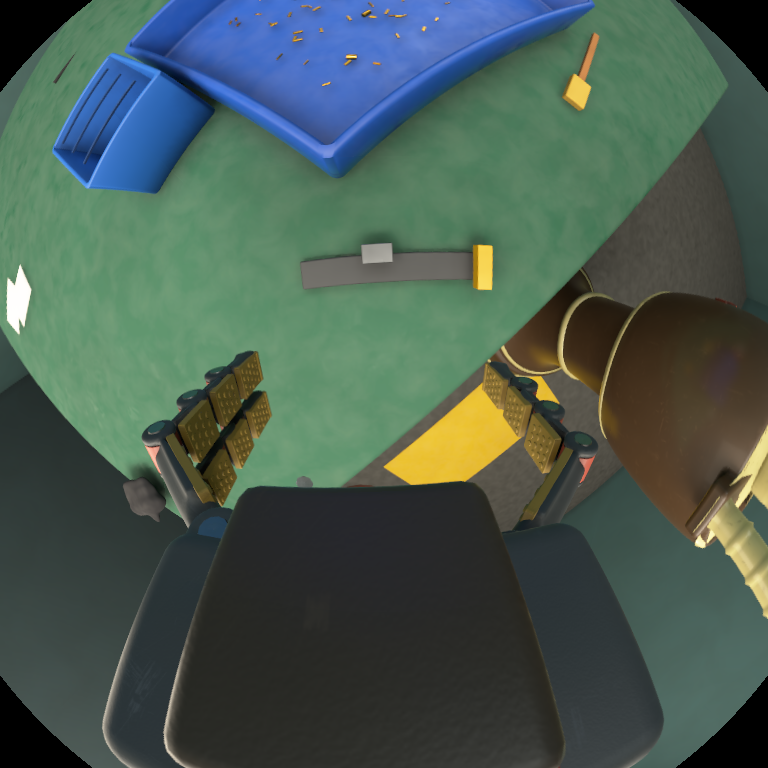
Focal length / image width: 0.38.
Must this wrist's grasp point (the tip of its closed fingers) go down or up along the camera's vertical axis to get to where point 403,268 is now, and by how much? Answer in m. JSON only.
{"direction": "up", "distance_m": 0.130}

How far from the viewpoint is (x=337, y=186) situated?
27.5 centimetres

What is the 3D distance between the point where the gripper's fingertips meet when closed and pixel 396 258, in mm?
200

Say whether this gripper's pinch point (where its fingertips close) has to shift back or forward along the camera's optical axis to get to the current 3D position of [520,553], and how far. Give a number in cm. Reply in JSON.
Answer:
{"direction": "back", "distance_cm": 12.7}

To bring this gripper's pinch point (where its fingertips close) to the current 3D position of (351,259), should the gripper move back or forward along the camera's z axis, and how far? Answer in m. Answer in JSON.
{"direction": "forward", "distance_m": 0.139}

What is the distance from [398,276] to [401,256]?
0.078 ft

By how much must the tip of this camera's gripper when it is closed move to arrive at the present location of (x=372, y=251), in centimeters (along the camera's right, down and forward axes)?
(-0.6, -14.0, 12.3)

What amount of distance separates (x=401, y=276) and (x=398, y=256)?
0.024 m

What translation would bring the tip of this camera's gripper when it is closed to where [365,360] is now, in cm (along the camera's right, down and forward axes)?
(-1.8, -2.8, 20.4)

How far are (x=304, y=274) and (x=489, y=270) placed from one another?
0.698ft

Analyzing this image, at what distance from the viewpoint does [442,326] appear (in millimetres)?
357

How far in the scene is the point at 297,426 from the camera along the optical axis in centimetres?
41.5

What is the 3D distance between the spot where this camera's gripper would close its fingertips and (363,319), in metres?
0.196

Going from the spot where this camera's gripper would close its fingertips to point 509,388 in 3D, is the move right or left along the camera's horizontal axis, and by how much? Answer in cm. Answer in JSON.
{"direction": "right", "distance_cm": 6.8}

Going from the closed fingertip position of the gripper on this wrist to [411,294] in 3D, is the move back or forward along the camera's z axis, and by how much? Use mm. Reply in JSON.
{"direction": "forward", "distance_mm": 168}

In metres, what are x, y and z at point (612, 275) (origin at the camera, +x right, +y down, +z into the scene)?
(1.063, -0.505, 0.992)

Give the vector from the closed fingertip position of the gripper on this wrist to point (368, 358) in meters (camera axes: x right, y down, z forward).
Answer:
(-0.014, -0.030, 0.203)

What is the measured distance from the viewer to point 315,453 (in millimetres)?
439

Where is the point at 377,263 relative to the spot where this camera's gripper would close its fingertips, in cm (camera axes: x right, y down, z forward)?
(-0.1, -13.5, 14.3)

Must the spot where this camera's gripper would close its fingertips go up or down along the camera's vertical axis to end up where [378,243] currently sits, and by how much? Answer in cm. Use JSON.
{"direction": "up", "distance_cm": 14.9}
